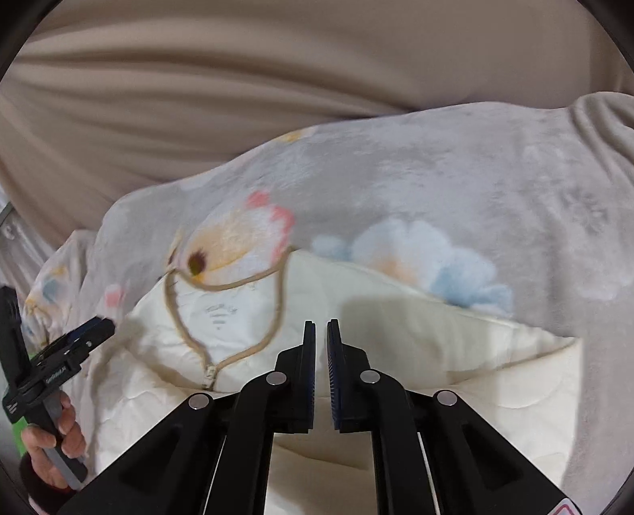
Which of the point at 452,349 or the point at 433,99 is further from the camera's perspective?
the point at 433,99

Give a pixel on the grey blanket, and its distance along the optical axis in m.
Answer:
(458, 187), 0.199 m

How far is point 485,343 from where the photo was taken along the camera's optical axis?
0.420ft

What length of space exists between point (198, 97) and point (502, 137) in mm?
392

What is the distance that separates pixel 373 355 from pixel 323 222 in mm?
127

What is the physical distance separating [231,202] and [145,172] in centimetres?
25.4

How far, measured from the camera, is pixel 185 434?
47mm

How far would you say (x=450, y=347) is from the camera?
0.450ft

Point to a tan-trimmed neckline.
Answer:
(233, 315)

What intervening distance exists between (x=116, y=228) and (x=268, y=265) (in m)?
0.42

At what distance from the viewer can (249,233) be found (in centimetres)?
25.9

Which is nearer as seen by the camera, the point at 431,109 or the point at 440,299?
the point at 440,299

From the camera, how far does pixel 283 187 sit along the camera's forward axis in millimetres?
273

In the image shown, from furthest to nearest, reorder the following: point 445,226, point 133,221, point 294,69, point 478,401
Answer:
1. point 133,221
2. point 294,69
3. point 445,226
4. point 478,401

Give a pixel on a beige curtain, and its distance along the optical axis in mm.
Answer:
(237, 78), 252 mm

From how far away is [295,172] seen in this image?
11.07 inches

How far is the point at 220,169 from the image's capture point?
1.229 ft

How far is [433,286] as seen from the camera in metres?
0.16

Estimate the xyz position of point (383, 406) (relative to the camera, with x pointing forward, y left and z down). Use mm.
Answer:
(60, -19, 42)

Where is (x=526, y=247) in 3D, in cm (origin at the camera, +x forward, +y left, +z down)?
(14.6, -16.6, -1.0)
